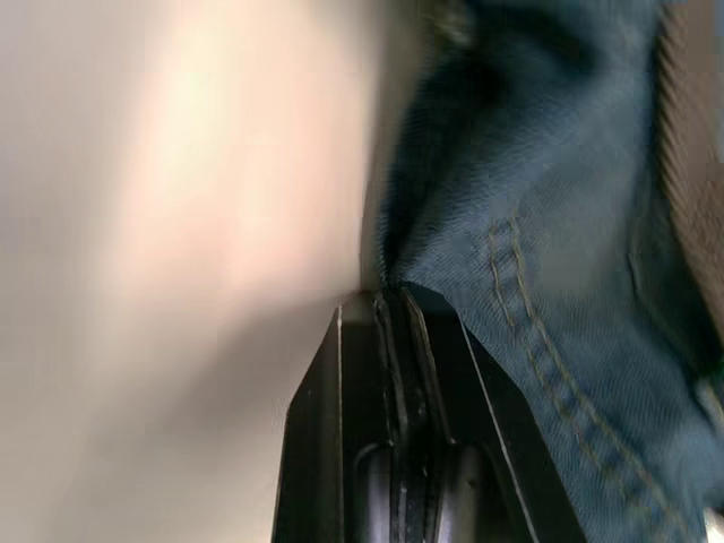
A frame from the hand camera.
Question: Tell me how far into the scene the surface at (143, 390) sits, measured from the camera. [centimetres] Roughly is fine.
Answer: approx. 7 cm

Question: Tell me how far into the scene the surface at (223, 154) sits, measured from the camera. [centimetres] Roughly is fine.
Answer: approx. 8 cm

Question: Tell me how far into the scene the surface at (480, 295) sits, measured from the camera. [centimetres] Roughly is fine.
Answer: approx. 10 cm

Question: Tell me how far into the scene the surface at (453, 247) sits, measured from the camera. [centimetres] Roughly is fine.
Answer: approx. 9 cm

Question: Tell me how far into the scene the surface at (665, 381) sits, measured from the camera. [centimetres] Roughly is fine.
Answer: approx. 13 cm

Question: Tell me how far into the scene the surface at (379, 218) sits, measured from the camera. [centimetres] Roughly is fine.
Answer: approx. 9 cm

